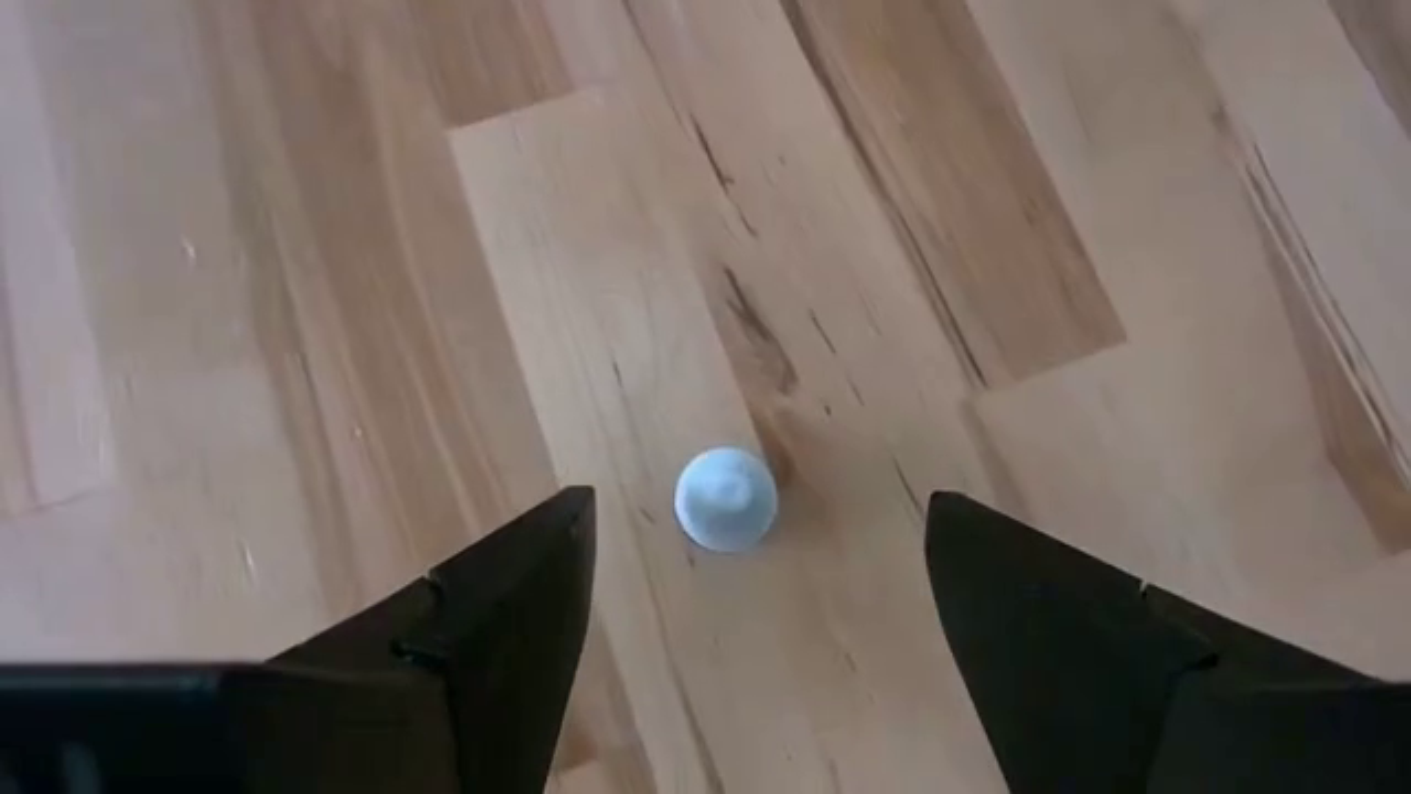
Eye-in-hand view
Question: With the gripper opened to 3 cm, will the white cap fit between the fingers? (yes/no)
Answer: Yes

